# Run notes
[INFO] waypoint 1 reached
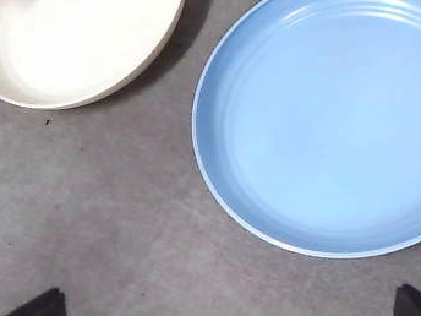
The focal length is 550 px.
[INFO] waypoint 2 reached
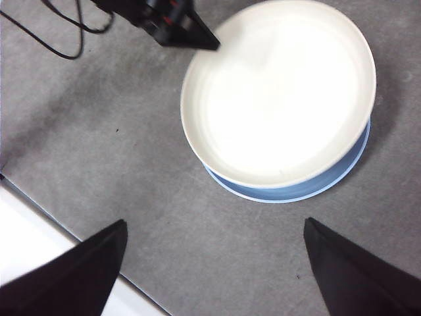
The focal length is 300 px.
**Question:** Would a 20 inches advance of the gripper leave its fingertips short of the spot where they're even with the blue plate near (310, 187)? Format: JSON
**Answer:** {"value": false}

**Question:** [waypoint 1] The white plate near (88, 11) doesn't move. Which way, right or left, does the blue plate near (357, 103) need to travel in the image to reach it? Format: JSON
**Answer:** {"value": "left"}

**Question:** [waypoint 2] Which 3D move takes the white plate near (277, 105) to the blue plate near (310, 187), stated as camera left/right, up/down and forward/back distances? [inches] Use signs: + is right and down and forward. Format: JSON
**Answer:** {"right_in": 1.3, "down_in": 3.6, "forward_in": -0.5}

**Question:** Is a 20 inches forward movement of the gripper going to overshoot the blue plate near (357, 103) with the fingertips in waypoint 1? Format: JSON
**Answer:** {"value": true}

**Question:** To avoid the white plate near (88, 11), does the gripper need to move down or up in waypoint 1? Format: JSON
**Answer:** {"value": "down"}

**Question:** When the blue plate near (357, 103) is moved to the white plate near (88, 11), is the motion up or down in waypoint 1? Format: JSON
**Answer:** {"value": "up"}

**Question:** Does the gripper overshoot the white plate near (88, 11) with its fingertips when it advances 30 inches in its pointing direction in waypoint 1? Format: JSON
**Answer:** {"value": true}

